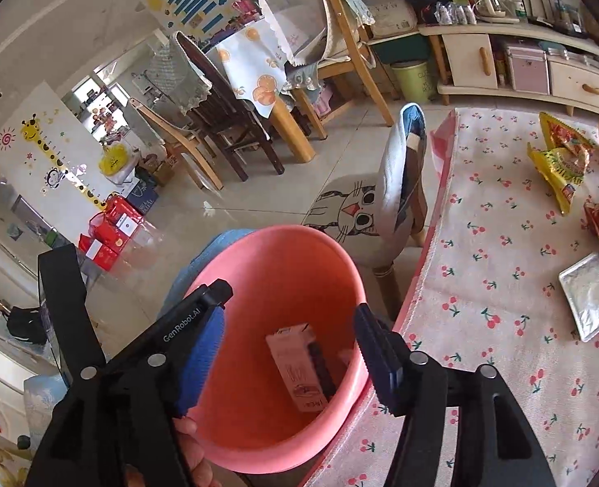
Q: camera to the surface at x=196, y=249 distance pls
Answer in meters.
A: 1.405 meters.
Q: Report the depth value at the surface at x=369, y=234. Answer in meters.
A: 0.489 meters.
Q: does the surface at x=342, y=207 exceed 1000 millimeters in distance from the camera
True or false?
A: False.
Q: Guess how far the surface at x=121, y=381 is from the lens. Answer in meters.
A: 0.062 meters.
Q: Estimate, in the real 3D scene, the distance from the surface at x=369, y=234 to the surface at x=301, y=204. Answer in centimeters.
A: 65.9 centimeters.
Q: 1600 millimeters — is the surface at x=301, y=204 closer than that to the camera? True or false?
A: True.
